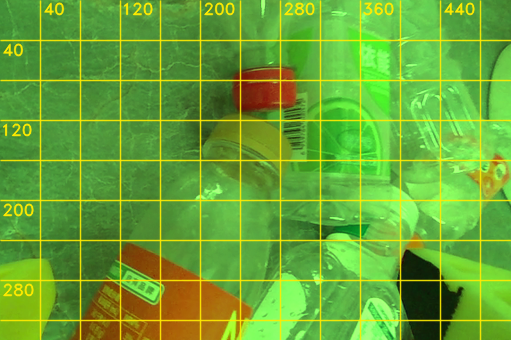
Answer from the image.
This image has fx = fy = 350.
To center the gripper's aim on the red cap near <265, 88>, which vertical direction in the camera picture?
up
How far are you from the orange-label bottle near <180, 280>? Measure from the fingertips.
about 2.9 cm
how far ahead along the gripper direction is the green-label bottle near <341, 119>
about 8.3 cm
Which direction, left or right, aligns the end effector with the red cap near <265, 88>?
right
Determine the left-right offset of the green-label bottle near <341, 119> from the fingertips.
right 5.4 cm
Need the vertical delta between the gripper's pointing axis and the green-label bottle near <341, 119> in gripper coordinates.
up 0.8 cm
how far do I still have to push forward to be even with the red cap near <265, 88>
about 8.2 cm
